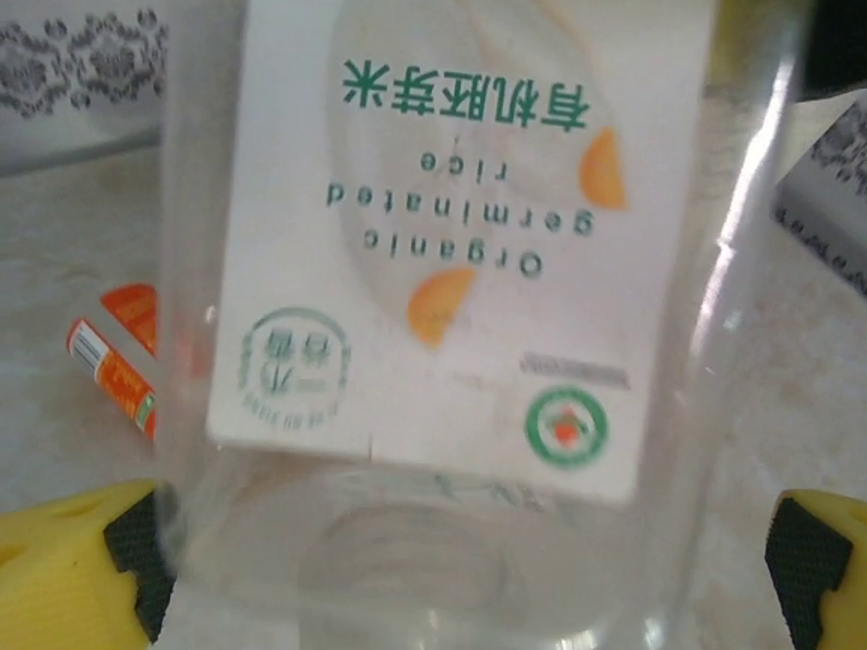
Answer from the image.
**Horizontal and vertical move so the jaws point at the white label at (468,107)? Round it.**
left 0 centimeters and up 6 centimeters

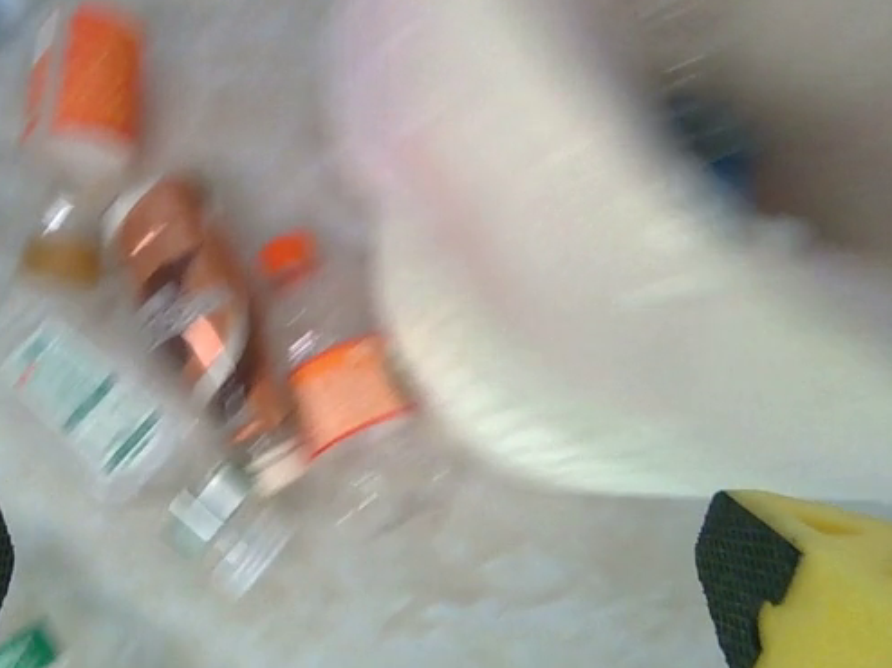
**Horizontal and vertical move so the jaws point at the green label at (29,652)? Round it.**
left 14 centimeters and down 21 centimeters

